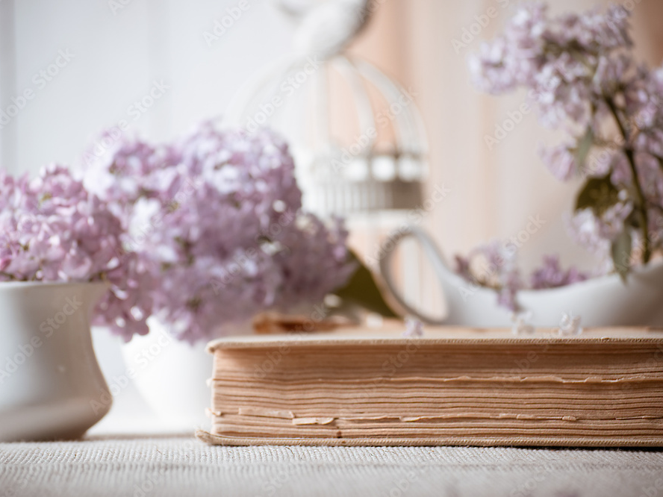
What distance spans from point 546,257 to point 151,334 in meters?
0.42

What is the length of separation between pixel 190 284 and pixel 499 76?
13.6 inches

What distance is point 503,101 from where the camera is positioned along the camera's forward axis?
1.26 m

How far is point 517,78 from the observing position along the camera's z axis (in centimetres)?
57

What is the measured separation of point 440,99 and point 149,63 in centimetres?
63

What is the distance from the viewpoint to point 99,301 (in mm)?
446

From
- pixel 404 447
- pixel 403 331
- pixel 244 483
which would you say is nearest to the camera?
pixel 244 483

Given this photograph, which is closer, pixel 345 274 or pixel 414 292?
pixel 345 274

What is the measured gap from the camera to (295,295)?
0.59 m

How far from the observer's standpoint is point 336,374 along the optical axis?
15.0 inches

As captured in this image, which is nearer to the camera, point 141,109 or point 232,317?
point 232,317

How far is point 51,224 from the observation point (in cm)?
40

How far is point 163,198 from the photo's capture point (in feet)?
1.68

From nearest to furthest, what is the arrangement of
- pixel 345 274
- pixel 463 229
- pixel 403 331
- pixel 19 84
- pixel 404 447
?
1. pixel 404 447
2. pixel 403 331
3. pixel 345 274
4. pixel 19 84
5. pixel 463 229

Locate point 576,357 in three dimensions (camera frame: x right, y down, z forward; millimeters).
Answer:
(146, 65, 365)

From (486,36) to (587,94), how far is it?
2.73 feet

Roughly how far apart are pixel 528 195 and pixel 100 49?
0.90m

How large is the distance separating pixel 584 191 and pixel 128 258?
0.40m

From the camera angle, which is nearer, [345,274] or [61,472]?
[61,472]

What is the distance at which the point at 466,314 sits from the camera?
61 centimetres

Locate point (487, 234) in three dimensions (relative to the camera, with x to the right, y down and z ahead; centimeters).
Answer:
(33, -3, 130)

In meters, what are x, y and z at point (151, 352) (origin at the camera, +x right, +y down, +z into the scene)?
(-0.16, 0.09, 0.54)

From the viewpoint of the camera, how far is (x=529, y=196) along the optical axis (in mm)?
1231
